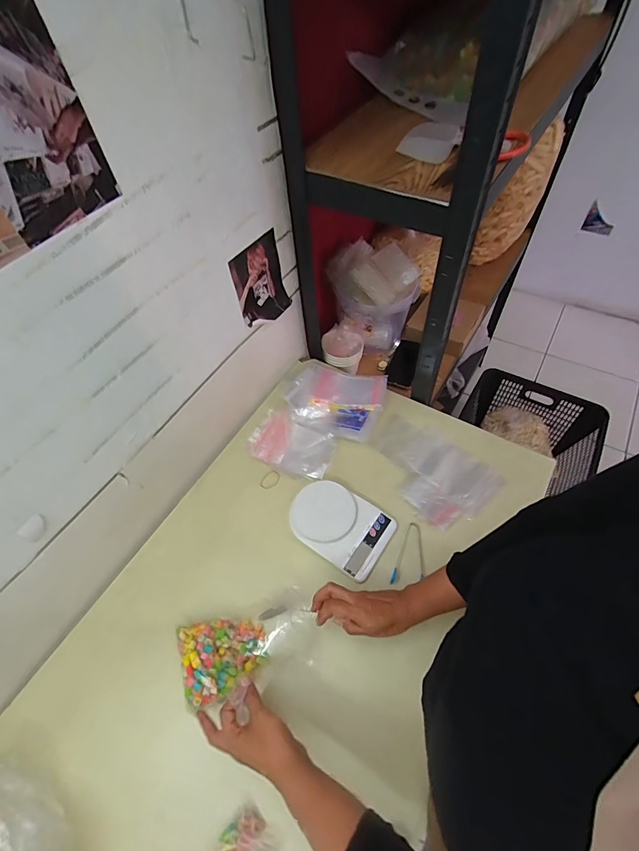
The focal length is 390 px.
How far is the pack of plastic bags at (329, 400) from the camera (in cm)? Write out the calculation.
Edge pixels: (285, 388), (381, 412)
True size ≈ 21.8 cm
Size in the image = sqrt((381 - 285)^2 + (412 - 388)^2) = 99 px
Depth = focal length * true size / size in the image = 390 * 21.8 / 99 = 85.9 cm
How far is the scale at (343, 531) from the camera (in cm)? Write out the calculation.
Edge pixels: (296, 496), (381, 554)
True size ≈ 18.8 cm
Size in the image = sqrt((381 - 296)^2 + (554 - 496)^2) = 103 px
Depth = focal length * true size / size in the image = 390 * 18.8 / 103 = 71.2 cm
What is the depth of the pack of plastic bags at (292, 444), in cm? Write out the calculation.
Edge pixels: (255, 428), (328, 465)
True size ≈ 16.7 cm
Size in the image = sqrt((328 - 255)^2 + (465 - 428)^2) = 82 px
Depth = focal length * true size / size in the image = 390 * 16.7 / 82 = 79.4 cm
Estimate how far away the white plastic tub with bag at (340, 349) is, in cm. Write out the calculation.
Edge pixels: (343, 323), (343, 371)
True size ≈ 12.2 cm
Size in the image = 371 - 323 = 48 px
Depth = focal length * true size / size in the image = 390 * 12.2 / 48 = 99.1 cm
